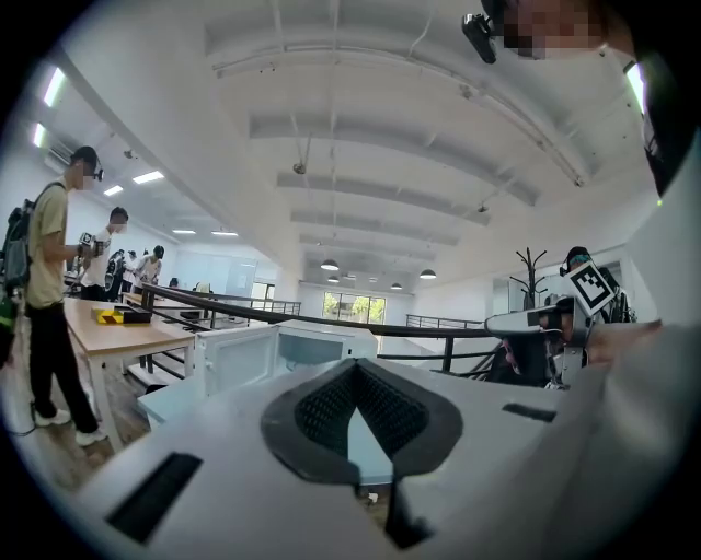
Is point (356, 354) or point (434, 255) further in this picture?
point (434, 255)

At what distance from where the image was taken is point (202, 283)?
290.2 cm

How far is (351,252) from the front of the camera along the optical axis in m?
6.33

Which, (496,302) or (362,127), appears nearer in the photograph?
(362,127)

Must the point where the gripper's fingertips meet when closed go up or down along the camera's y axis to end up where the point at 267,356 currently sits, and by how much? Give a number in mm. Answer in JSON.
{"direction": "down", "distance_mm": 261}

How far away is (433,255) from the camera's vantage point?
5.91 metres

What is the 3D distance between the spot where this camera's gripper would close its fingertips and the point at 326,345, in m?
0.85

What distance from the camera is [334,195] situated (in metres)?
3.66

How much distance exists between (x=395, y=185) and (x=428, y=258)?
3.53 meters

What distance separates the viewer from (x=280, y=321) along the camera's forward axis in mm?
1070

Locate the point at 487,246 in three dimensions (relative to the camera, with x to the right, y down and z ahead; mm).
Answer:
(4357, -1016, 4399)

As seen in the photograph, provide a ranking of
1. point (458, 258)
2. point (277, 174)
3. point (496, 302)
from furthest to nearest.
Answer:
point (458, 258) > point (496, 302) > point (277, 174)

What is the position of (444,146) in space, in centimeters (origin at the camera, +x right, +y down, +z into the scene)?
(150.7, -217.5, 207.5)

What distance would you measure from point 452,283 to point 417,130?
5152mm

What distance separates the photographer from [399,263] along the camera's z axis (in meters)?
6.40

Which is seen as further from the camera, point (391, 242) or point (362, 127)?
point (391, 242)

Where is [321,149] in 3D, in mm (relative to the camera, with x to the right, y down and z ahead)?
(-531, -2241, 2419)

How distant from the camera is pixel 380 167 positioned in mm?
2876

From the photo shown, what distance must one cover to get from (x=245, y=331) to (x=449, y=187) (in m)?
4.14

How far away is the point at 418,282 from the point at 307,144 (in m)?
6.14

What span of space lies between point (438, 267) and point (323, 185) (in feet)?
16.51

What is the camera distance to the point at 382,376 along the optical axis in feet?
0.27

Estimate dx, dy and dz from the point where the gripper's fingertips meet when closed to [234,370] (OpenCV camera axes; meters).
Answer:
(-0.372, 0.234, 0.302)

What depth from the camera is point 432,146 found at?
2136 mm

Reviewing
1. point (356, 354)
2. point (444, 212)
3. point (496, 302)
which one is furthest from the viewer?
point (496, 302)

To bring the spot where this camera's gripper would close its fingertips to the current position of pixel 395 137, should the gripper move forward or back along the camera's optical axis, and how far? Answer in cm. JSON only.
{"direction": "forward", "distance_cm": 197.5}

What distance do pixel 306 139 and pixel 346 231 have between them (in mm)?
3142
